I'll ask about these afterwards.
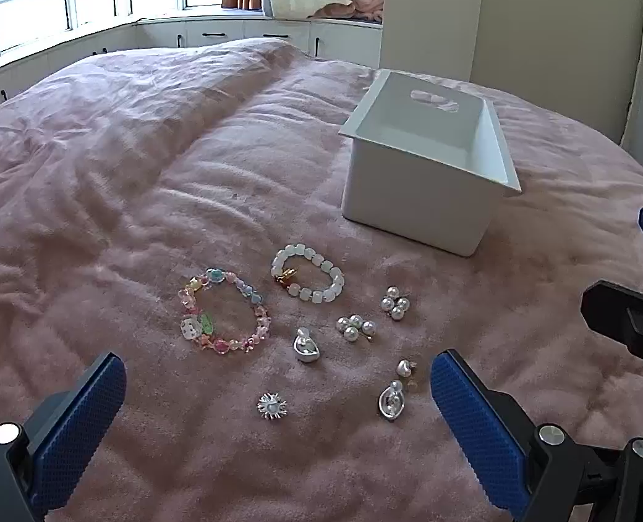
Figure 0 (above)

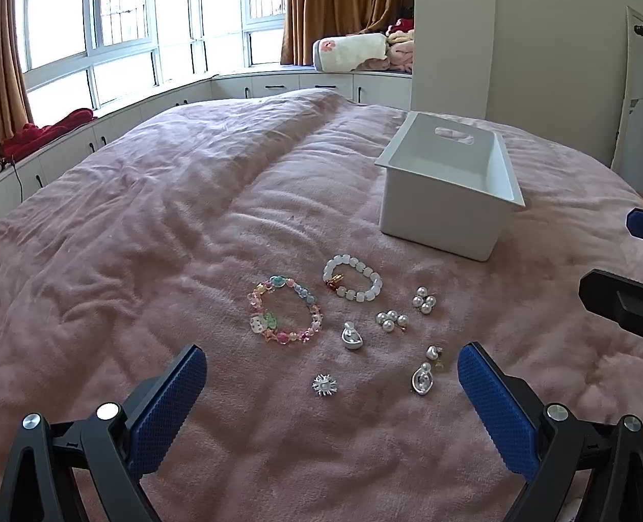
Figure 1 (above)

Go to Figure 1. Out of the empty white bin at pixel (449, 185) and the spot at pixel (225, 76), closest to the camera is the empty white bin at pixel (449, 185).
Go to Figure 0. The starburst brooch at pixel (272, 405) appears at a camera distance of 245 millimetres.
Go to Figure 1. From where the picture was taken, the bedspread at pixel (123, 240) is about 357 millimetres away.
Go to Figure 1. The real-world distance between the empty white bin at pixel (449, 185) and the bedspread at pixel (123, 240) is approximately 413 millimetres.
